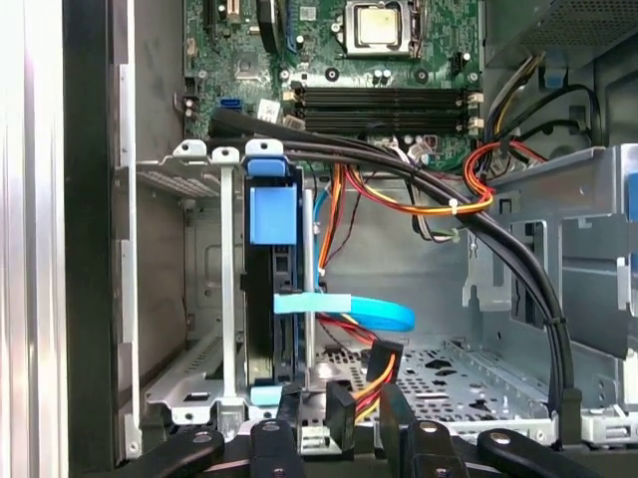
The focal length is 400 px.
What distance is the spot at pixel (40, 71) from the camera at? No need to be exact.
It's roughly 33 cm from the lens.
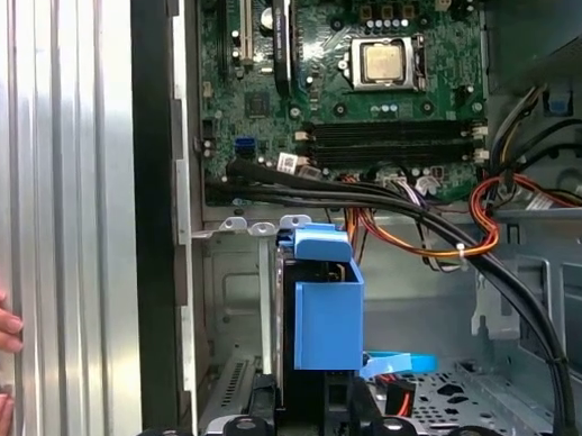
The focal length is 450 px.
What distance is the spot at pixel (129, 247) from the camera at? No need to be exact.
It's roughly 40 cm from the lens.
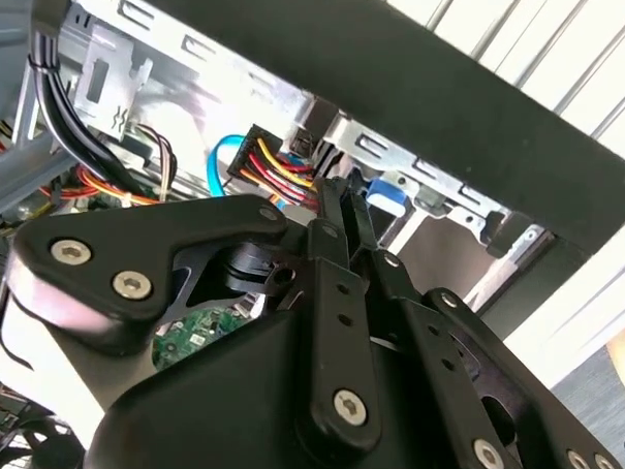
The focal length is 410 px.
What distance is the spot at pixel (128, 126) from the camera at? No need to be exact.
It's roughly 28 cm from the lens.
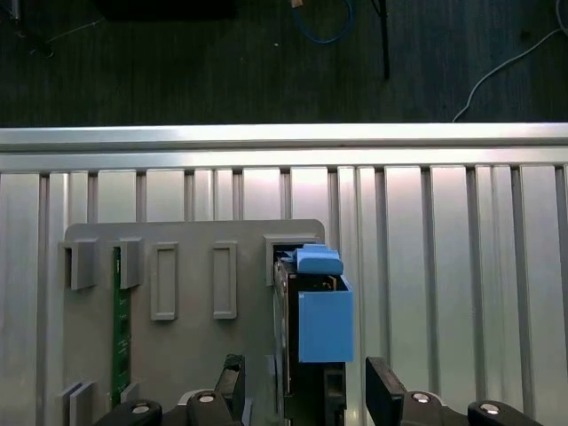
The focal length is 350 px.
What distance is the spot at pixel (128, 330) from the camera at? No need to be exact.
It's roughly 27 cm from the lens.
